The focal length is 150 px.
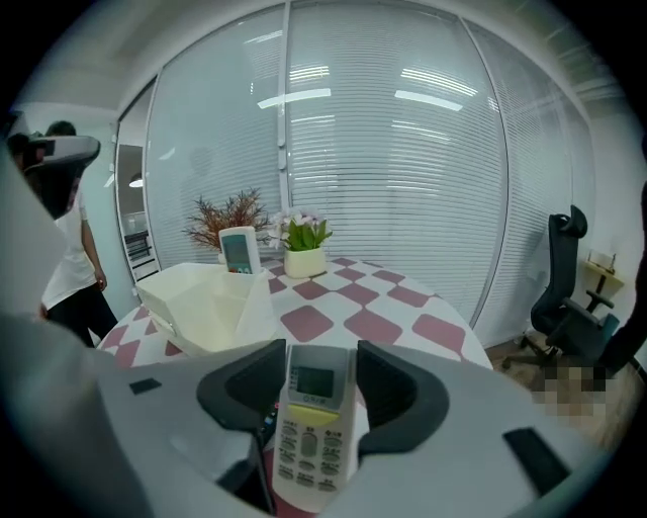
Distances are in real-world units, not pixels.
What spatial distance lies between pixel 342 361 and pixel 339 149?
2.152 ft

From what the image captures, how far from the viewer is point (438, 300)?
27.6 cm

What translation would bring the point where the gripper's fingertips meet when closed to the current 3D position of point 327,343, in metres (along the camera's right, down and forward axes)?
(0.012, 0.061, 0.099)

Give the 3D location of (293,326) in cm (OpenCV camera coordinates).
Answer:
(-5.0, 10.4, 24.3)

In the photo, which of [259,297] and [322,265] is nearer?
[259,297]

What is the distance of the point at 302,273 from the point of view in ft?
1.389

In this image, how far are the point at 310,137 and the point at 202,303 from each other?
650 millimetres

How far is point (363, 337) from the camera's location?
8.32 inches

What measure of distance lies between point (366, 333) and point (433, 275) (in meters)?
0.605

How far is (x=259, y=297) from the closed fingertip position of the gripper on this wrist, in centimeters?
11.3

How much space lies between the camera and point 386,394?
2.47 inches

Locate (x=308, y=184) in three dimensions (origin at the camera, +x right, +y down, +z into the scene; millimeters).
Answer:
(-58, -315, 564)

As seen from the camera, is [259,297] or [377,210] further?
[377,210]

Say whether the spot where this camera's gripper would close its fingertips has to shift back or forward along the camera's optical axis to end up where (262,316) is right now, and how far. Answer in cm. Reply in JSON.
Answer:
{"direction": "forward", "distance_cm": 8.8}

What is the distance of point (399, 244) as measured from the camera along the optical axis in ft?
1.959

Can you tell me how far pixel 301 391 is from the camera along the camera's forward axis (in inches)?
3.50

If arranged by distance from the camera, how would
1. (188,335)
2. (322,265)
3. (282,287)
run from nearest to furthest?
(188,335) < (282,287) < (322,265)

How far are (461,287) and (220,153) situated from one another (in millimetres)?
1357

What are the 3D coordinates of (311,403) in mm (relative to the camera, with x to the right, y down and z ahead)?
(-8, 97, 84)

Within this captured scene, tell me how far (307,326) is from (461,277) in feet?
2.630

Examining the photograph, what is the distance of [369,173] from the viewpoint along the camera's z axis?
0.523 meters

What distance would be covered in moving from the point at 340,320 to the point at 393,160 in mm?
602

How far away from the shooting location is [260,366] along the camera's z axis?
0.069 metres

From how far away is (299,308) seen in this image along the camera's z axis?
29.3cm

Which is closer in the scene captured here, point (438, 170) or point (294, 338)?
point (294, 338)

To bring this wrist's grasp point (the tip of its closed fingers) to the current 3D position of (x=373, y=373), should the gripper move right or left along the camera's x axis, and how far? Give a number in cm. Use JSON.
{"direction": "right", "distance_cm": 3.6}

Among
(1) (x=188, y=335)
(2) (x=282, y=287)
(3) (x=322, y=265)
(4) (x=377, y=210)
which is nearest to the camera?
(1) (x=188, y=335)
